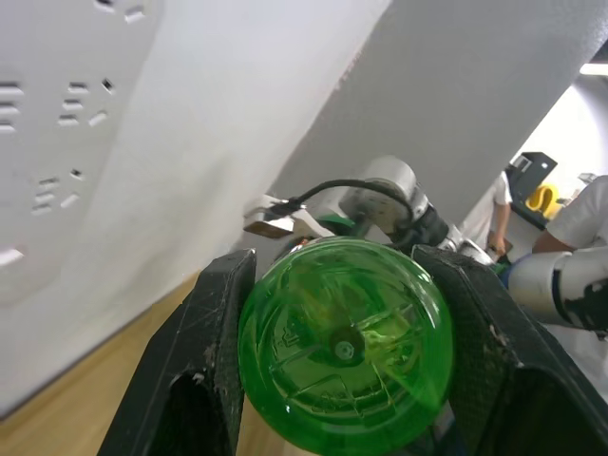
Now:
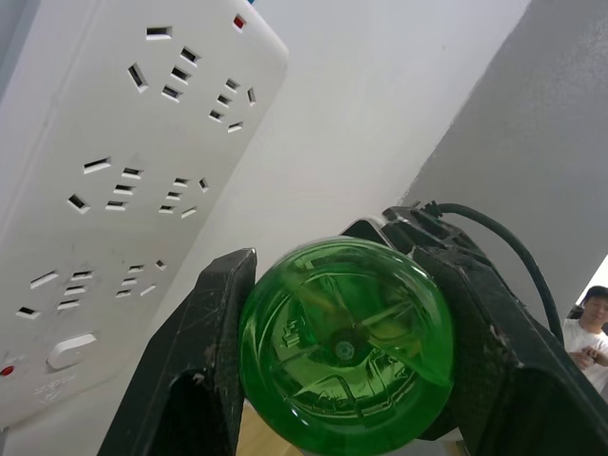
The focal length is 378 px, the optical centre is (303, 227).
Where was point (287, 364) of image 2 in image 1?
moved
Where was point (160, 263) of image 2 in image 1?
[75, 172]
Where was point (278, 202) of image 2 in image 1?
[207, 87]
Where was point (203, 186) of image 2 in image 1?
[109, 87]
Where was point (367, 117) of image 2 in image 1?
out of view
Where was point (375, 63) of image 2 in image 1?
out of view
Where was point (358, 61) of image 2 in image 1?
out of view
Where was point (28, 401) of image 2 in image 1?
out of view
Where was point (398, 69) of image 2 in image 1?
out of view
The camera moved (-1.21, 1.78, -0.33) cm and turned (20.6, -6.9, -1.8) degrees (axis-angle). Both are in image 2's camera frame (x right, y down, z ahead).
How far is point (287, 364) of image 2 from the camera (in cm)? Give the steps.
Match in image 1: it moved, so can't triangulate
Depth by eye ~ 8.1 cm
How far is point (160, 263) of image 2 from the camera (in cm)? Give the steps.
Match in image 1: (75, 172)
Lens distortion: small
With the camera's turn undone = (75, 172) rotated by (-20.6, 6.9, 1.8) degrees = (131, 303)
Disparity in y = 303 - 263 = 40 px
Pixels from centre = 303 - 227 = 76 px
Depth = (focal length * move down - pixels from centre * move ahead) / disparity = (378 * 1.78 - 76 * (-0.33)) / 40 = (672.84 - (-25.08)) / 40 = 697.92 / 40 = 17.4 cm
